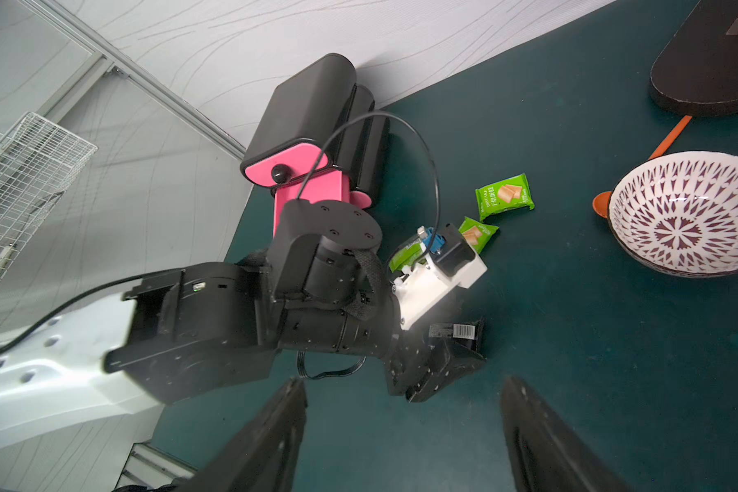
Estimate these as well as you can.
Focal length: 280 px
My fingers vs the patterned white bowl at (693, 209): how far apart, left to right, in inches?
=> Right 11.5 inches.
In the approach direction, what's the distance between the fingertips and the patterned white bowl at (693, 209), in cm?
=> About 19.5 centimetres.
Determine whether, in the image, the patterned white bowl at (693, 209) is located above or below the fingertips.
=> Above.
